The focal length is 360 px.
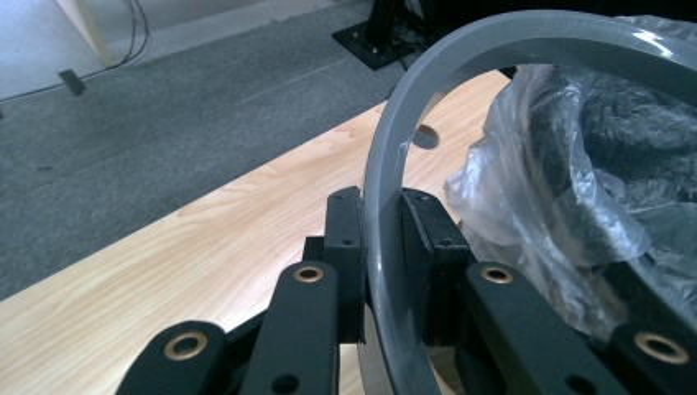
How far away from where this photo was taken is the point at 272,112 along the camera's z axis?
1.392m

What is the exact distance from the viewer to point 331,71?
158.0 cm

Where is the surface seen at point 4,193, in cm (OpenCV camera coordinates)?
(-101.4, -1.2, 104.4)

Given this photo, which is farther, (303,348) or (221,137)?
(221,137)

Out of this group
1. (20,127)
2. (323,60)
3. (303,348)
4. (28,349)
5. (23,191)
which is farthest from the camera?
(323,60)

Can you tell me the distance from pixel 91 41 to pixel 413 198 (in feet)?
5.634

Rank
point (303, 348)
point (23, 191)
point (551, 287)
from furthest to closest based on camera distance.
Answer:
point (23, 191)
point (551, 287)
point (303, 348)

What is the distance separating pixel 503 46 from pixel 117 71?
1.616 metres

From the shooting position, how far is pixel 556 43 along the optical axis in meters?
0.164

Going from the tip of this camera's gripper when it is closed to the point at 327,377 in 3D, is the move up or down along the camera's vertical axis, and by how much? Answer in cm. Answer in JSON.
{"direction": "down", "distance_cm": 1.7}

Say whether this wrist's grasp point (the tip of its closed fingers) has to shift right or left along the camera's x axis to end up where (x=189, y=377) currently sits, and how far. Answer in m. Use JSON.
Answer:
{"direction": "left", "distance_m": 0.032}

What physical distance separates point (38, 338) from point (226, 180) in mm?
909

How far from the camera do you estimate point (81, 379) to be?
30.4cm

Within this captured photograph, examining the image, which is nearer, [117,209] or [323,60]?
[117,209]

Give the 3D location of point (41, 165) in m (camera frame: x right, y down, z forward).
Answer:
(-0.963, -0.101, 1.111)

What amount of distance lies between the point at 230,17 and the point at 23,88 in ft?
2.840

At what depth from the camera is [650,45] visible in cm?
16.7

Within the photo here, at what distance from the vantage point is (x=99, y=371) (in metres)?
0.309

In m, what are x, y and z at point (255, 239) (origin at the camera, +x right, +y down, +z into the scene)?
(-0.104, 0.047, 0.400)

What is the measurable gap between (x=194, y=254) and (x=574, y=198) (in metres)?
0.352

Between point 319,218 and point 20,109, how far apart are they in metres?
1.375

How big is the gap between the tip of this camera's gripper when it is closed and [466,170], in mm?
90

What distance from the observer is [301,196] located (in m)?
0.441

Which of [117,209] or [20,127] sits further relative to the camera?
[20,127]

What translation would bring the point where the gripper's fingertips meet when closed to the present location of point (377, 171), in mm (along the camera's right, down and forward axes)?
(-1, -15, -13)

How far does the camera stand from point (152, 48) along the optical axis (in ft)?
4.849

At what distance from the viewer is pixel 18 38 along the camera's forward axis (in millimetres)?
1383
